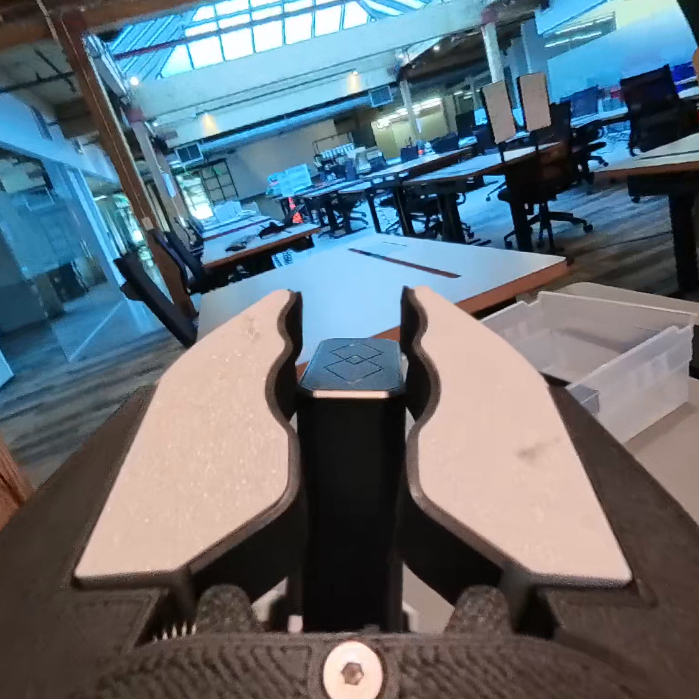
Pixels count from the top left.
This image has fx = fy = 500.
Under 2000mm from the camera, point <539, 241>? Return a boolean.
Answer: False
From the camera, how far is the hub located at <350, 472>, in millimetres? No need to be exact.
Answer: Roughly 115mm.
How far would I have to move to get from point <660, 230> to the hub located at <350, 472> in a straight line, in millimetres? No need to be exact.
Answer: Roughly 4020mm.
Which of point <429, 526> or point <660, 230> is the shorter distance from the camera?
Answer: Point <429, 526>.
